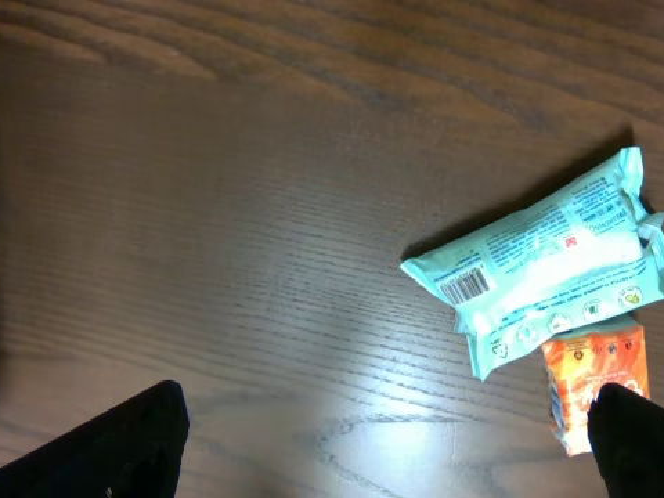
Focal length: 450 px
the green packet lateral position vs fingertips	right 91 mm
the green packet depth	229 mm
